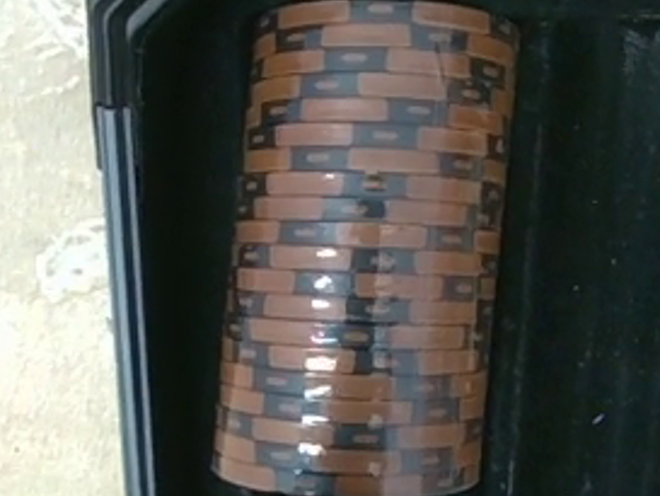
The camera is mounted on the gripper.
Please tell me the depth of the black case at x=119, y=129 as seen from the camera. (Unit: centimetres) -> 14.7 centimeters.
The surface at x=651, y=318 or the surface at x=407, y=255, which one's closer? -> The surface at x=407, y=255.
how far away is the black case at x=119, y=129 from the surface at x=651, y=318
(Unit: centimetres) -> 10.1 centimeters.
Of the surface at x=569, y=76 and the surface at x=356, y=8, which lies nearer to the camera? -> The surface at x=356, y=8.
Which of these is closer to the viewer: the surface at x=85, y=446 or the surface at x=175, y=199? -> The surface at x=175, y=199.
